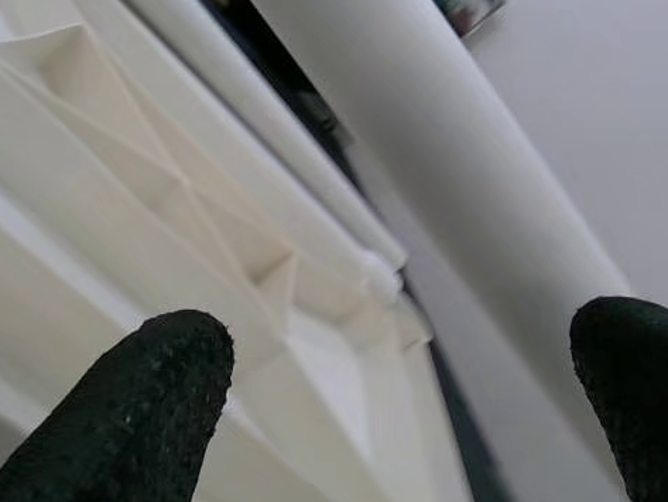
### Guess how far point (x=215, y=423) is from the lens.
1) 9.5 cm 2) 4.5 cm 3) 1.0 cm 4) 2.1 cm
1) 9.5 cm

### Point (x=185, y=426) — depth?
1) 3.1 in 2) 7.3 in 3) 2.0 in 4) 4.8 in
1) 3.1 in

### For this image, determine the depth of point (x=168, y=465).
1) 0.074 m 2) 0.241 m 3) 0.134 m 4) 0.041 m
1) 0.074 m

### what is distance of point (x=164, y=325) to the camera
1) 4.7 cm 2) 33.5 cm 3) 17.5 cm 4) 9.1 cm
4) 9.1 cm

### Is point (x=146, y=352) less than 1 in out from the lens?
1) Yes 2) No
2) No

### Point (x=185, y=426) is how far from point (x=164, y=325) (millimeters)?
18 mm.

